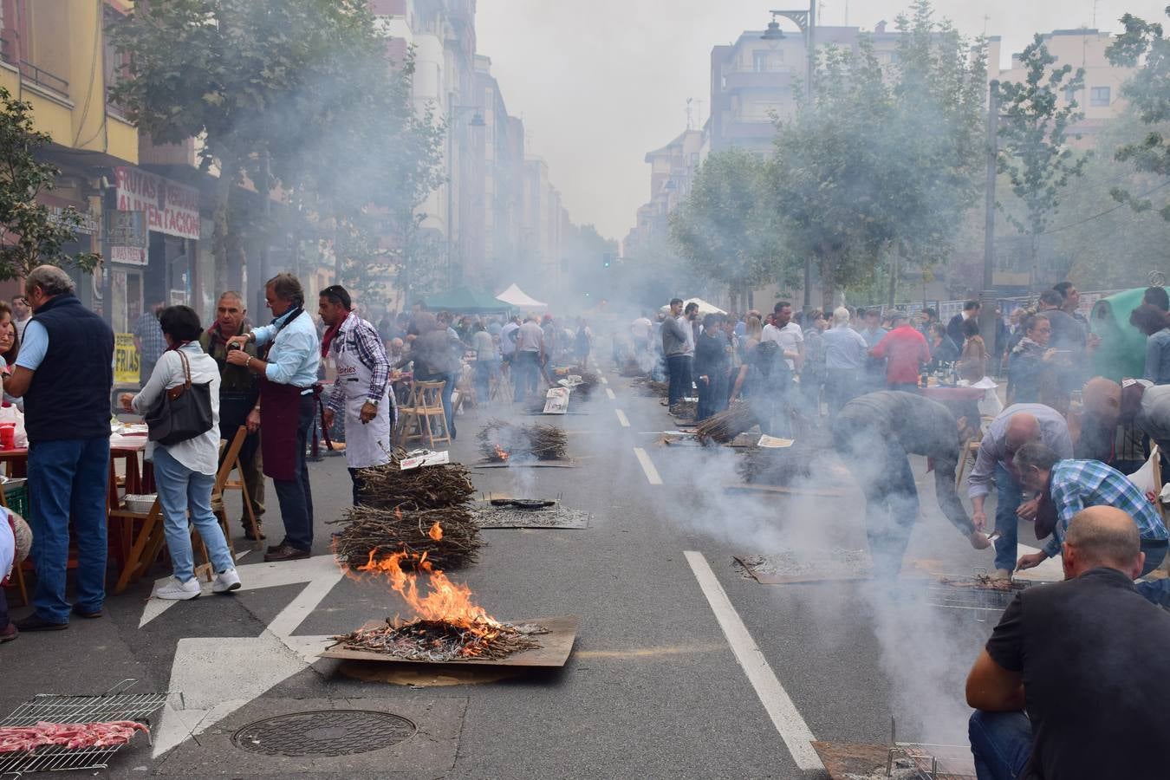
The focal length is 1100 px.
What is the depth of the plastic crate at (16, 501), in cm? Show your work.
Edges: (25, 481), (29, 523)
Real span ≈ 26.4 cm
Span in the image = √((29 − 25)² + (523 − 481)²) = 42 px
Depth = focal length × real span ÷ span in the image = 1100 × 26.4 ÷ 42 = 691.4 cm
